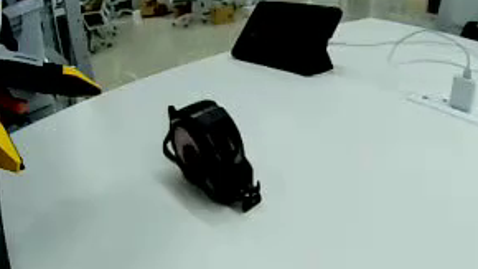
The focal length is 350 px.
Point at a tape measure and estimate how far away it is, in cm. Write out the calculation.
Pixel: (211, 155)
Edges: (188, 105), (225, 205)
Apparent size = sqrt((225 - 188)^2 + (205 - 105)^2) = 107 px
True size: about 10.3 cm
Distance from the camera = focal length * true size / apparent size = 350 * 10.3 / 107 = 33.7 cm
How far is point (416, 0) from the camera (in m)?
4.53
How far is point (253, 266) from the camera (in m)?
0.27
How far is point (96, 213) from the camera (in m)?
0.33
